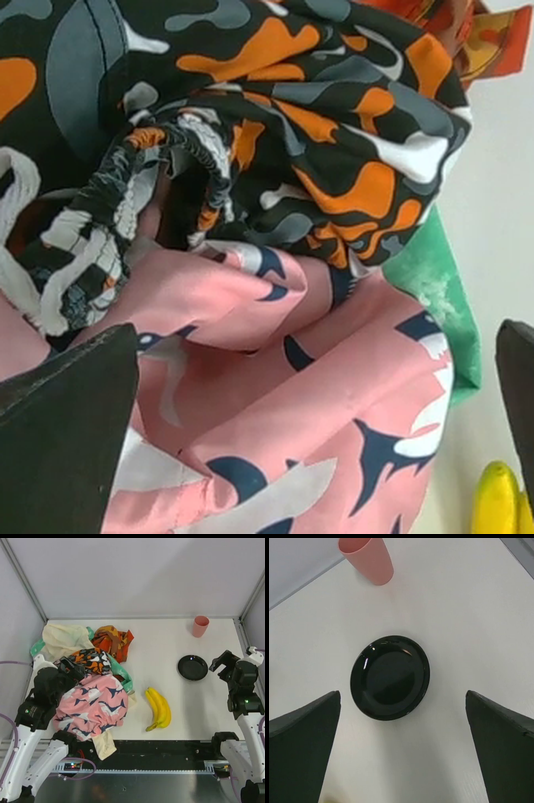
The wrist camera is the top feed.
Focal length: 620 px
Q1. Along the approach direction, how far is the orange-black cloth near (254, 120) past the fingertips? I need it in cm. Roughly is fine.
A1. 11

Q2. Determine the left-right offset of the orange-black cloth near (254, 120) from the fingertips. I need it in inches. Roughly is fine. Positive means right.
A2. -1

